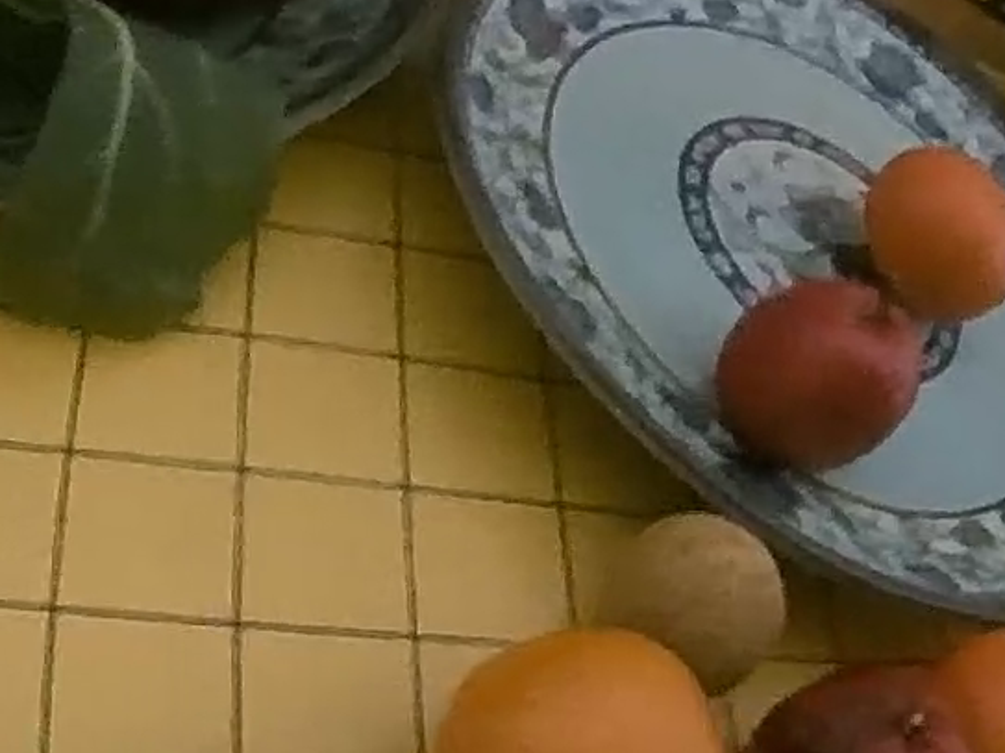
Which side should I shove the large blue-patterned plate at (670, 104) from, left or right, so it slides out of the frame across the more distant side edge? Answer: right
Hit the small red fruit at (815, 363) from its right side, as seen in the image: would it move toward the picture's middle? Answer: yes
